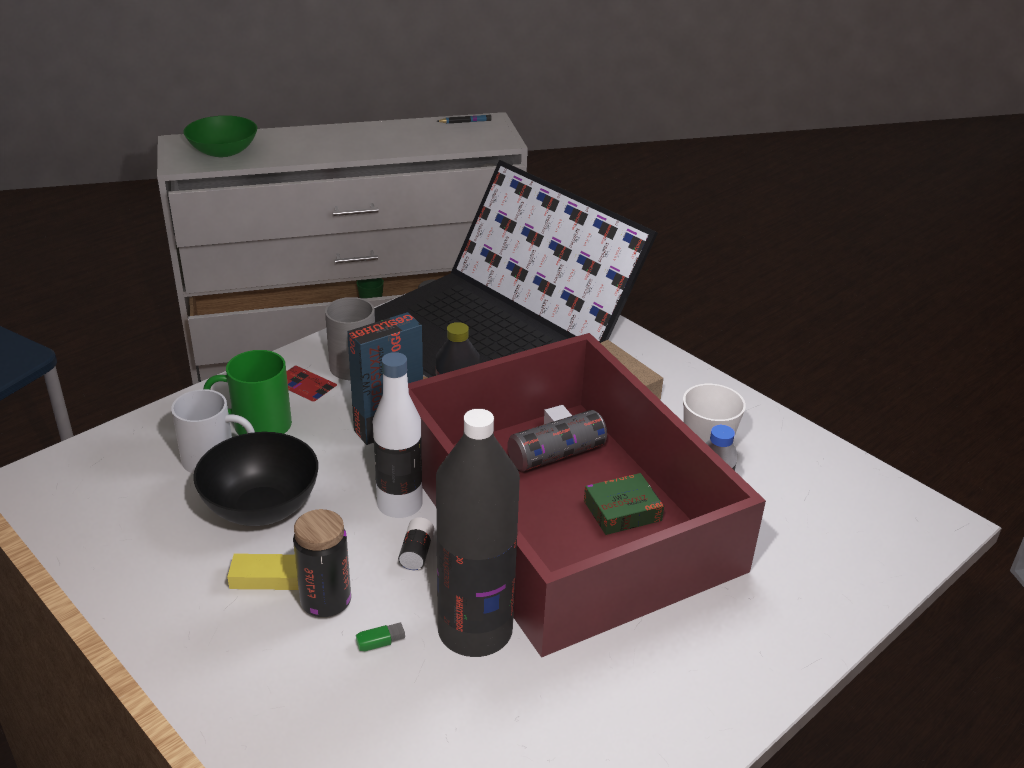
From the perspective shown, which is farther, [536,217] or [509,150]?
[509,150]

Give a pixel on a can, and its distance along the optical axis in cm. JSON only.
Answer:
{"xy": [557, 440], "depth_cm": 150.9}

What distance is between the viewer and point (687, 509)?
1456mm

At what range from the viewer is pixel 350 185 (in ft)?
8.202

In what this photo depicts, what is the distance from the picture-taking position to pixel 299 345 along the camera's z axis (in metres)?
1.759

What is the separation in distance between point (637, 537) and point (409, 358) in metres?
0.393

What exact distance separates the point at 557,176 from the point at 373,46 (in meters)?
0.834

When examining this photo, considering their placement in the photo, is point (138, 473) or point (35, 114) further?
point (35, 114)

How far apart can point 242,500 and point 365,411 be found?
0.668 ft

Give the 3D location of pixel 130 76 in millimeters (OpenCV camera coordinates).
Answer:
(-1340, -1080, 3894)

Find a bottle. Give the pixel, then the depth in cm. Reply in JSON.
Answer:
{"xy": [397, 443], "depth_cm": 137.2}

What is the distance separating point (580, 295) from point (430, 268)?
1.022 m

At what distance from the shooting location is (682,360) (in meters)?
1.758

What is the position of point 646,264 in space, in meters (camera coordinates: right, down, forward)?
(0.452, -0.402, 3.727)

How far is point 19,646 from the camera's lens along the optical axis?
1271 millimetres

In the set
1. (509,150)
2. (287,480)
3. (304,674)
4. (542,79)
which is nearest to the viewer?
(304,674)

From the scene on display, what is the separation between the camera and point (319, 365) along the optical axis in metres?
1.716

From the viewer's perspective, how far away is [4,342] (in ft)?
7.996

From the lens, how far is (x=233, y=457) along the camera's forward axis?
1478mm
